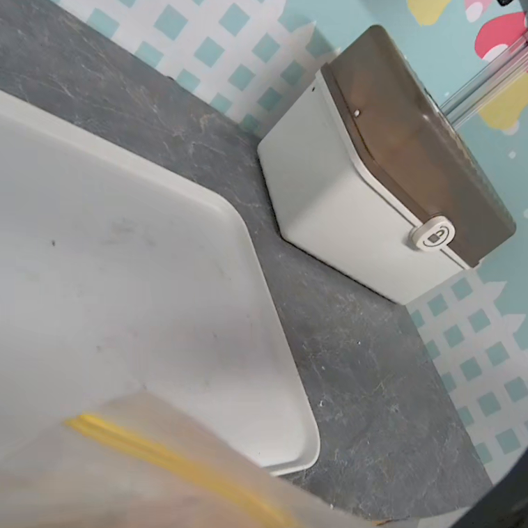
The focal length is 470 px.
Tell me how long the brown lid is, end to end.
(A) 2754 millimetres
(B) 669 millimetres
(C) 1357 millimetres
(D) 330 millimetres
Answer: (D)
Range to the brown lid?
(A) 1090 millimetres
(B) 509 millimetres
(C) 745 millimetres
Answer: (B)
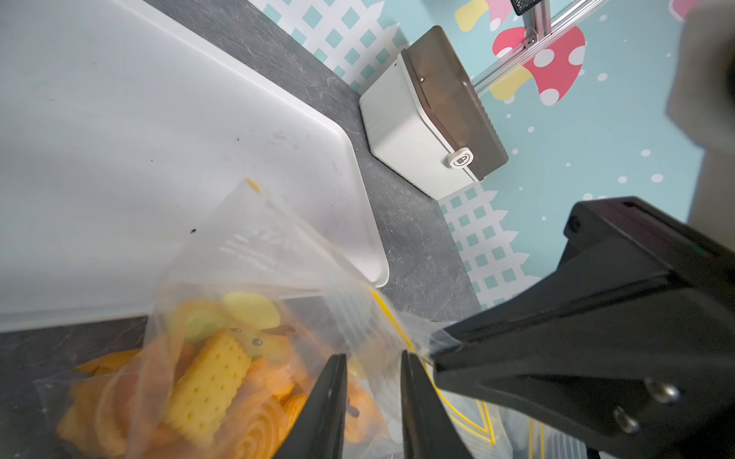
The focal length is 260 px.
Range to the ziploc bag near 205,393?
(A) 791 millimetres
(B) 437 millimetres
(C) 241 millimetres
(D) 133 millimetres
Answer: (D)
